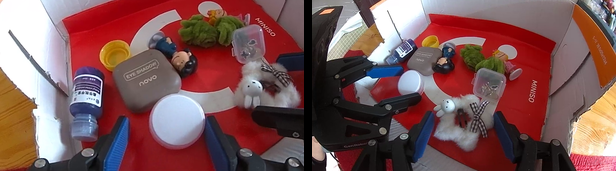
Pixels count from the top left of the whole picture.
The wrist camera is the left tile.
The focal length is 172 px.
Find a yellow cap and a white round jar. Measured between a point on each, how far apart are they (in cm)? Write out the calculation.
Yellow cap: at (114, 54), depth ≈ 16.2 cm
White round jar: at (176, 124), depth ≈ 11.2 cm
Gap across the image ≈ 7.8 cm
Depth gap = 16.2 − 11.2 = 5.0 cm
Distance = √(gap across the image² + depth gap²) = √(7.8² + 5.0²) = 9.3 cm
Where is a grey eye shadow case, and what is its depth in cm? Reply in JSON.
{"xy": [146, 83], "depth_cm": 12.9}
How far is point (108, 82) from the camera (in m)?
0.151
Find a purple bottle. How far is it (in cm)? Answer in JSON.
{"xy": [87, 94], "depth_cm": 11.8}
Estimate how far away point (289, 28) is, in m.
0.174
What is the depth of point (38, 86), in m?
0.105
